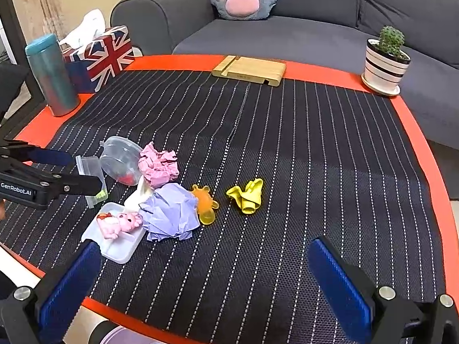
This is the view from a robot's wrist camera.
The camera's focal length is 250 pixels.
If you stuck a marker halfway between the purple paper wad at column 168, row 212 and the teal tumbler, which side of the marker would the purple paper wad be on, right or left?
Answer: right
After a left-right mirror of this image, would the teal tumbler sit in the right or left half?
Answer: right
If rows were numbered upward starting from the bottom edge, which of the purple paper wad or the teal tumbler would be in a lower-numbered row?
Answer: the purple paper wad
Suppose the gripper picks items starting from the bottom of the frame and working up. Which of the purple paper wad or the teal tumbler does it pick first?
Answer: the purple paper wad
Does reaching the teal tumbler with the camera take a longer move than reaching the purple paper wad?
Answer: yes
